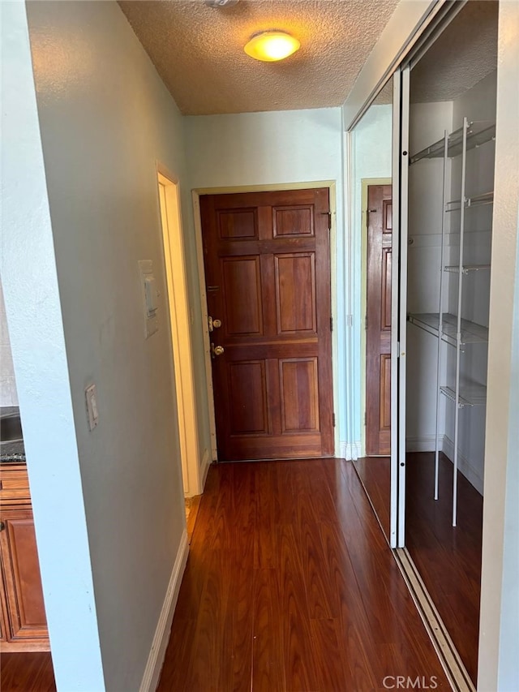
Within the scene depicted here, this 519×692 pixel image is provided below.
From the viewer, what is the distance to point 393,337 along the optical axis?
212 centimetres

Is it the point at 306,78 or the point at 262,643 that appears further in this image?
the point at 306,78

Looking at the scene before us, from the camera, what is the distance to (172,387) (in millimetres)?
2258

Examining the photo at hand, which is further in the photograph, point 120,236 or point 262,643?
point 262,643

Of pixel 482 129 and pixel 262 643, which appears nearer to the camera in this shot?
pixel 262 643

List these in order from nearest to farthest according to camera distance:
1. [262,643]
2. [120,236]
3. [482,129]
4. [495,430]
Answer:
1. [495,430]
2. [120,236]
3. [262,643]
4. [482,129]

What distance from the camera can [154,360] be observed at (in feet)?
6.30

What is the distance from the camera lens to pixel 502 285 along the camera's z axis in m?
1.10

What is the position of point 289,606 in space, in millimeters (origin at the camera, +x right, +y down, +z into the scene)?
(130, 1146, 1974)

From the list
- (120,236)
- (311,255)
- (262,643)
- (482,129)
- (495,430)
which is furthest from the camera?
(311,255)

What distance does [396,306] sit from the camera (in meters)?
2.10

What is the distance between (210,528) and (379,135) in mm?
2379

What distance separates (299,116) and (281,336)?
1.50 metres

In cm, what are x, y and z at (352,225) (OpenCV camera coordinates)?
(63, -82, 305)

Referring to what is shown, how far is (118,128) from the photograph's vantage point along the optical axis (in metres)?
1.55

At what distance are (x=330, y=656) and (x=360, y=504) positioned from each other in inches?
44.1

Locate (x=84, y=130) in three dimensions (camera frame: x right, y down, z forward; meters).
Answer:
(-0.48, -0.59, 1.23)

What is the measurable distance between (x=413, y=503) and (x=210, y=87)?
8.78 ft

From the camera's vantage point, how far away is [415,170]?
2836mm

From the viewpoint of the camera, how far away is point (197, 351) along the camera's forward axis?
3.20m

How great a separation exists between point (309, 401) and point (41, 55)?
276 centimetres

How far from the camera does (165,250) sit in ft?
8.83

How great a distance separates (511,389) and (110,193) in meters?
1.28
